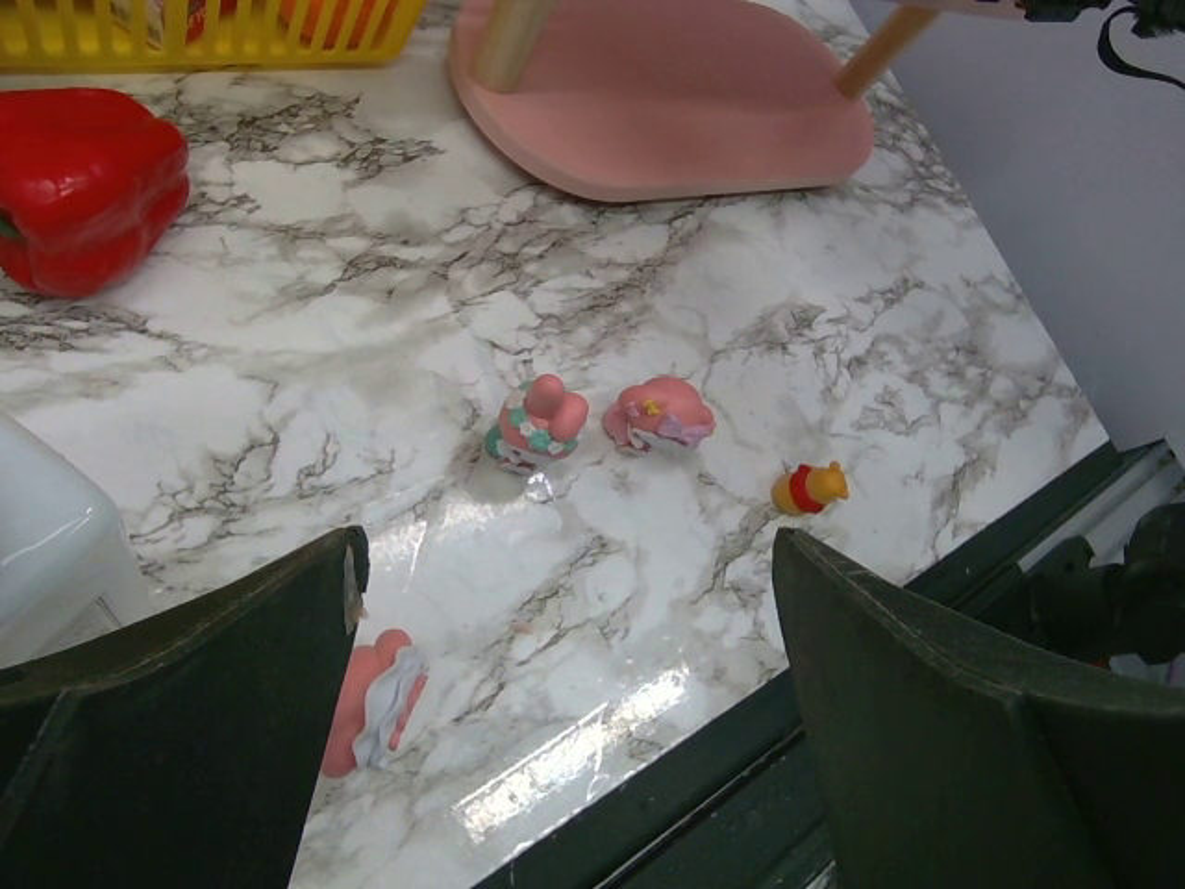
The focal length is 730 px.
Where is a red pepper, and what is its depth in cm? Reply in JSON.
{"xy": [93, 167], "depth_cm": 28.8}
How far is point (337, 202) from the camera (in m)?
0.404
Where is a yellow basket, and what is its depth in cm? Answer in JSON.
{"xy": [47, 36], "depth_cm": 33.5}
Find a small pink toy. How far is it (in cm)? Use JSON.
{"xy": [663, 415], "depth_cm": 38.6}
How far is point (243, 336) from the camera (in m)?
0.355
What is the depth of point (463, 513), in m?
0.375
